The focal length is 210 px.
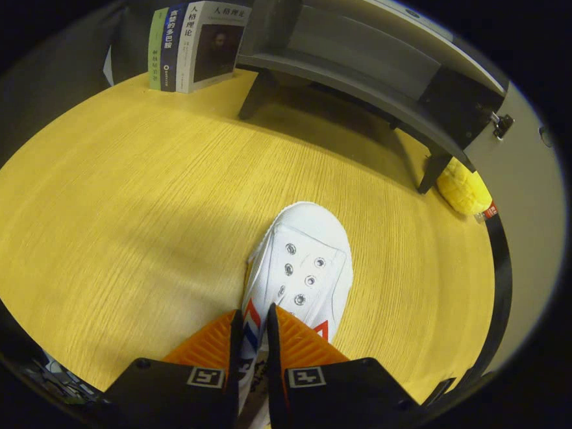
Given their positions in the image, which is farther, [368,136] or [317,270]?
[368,136]

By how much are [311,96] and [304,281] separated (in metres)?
0.472

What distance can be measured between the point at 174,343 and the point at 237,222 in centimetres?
13.0

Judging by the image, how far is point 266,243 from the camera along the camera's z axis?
0.155 m

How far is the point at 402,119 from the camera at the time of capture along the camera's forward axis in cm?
20.2

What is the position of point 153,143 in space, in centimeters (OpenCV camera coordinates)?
(-15.8, -10.6, 21.2)

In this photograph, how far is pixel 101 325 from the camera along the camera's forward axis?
9.7cm

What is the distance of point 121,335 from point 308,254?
0.170 meters

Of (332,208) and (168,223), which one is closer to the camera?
(168,223)

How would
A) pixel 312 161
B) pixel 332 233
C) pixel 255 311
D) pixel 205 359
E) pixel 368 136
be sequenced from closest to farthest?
pixel 205 359 < pixel 255 311 < pixel 332 233 < pixel 312 161 < pixel 368 136

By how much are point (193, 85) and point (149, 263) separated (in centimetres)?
35.7

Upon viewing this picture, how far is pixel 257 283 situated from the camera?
138mm

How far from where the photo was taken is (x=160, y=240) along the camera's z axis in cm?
15.6

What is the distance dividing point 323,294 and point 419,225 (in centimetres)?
21.4

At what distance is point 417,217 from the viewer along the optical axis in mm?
279

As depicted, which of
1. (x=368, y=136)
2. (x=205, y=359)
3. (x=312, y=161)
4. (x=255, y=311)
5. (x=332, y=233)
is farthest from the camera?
(x=368, y=136)

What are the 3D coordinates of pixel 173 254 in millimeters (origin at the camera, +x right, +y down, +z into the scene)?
(-91, 37, 153)

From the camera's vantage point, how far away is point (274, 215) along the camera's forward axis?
0.201m

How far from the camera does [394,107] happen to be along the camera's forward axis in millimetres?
193

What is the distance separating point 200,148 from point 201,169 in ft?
0.128

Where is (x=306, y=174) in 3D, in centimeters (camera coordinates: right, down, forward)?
(2.5, -5.3, 24.6)

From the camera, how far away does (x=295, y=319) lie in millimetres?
118
